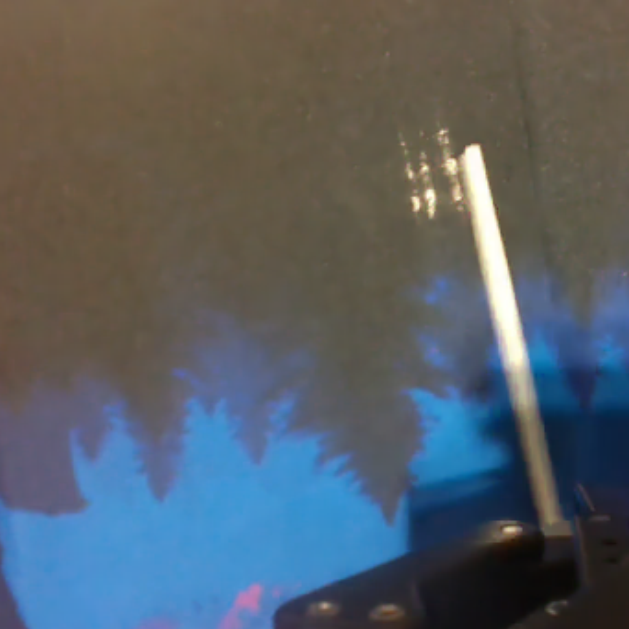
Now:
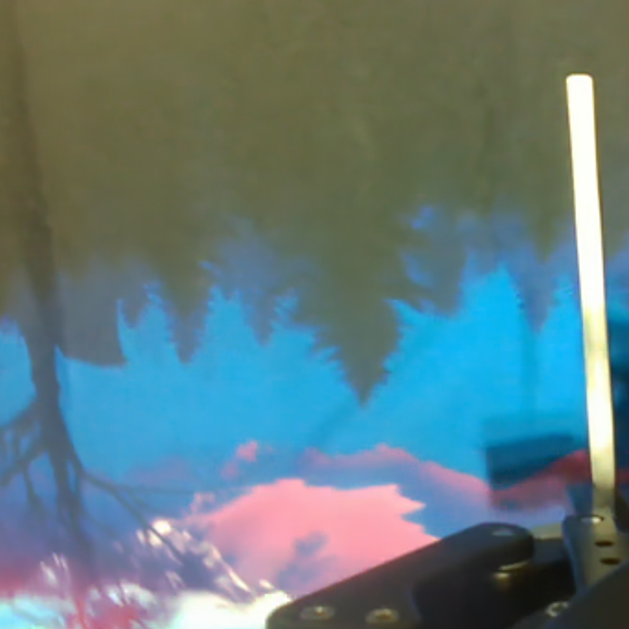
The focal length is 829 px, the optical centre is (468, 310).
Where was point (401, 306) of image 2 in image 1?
[421, 395]
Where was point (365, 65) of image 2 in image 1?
[356, 123]
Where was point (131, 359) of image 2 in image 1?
[92, 500]
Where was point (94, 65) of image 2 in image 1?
[25, 148]
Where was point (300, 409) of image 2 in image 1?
[310, 535]
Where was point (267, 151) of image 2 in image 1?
[247, 232]
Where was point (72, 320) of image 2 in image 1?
[13, 461]
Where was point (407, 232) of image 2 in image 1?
[422, 310]
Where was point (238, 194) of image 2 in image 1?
[214, 285]
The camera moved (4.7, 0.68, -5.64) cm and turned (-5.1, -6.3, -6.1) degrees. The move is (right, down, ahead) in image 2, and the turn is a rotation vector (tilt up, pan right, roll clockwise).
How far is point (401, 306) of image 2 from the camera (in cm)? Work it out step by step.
Match in image 1: (421, 395)
Lens distortion: small
Without the rotation = (421, 395) rotated by (5.1, 6.3, 6.1) degrees = (507, 320)
Disparity in x = 507 - 401 = 106 px
Pixels from centre = 507 - 468 = 39 px
Depth = (focal length × move right - pixels from centre × move ahead) / disparity = (829 × 4.7 - 39 × (-5.64)) / 106 = (3896.3 - (-219.96)) / 106 = 4116.26 / 106 = 38.8 cm
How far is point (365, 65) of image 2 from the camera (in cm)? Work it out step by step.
Match in image 1: (356, 123)
Lens distortion: small
Without the rotation = (356, 123) rotated by (5.1, 6.3, 6.1) degrees = (471, 39)
Disparity in x = 471 - 365 = 106 px
Pixels from centre = 471 - 468 = 3 px
Depth = (focal length × move right - pixels from centre × move ahead) / disparity = (829 × 4.7 - 3 × (-5.64)) / 106 = (3896.3 - (-16.92)) / 106 = 3913.22 / 106 = 36.9 cm
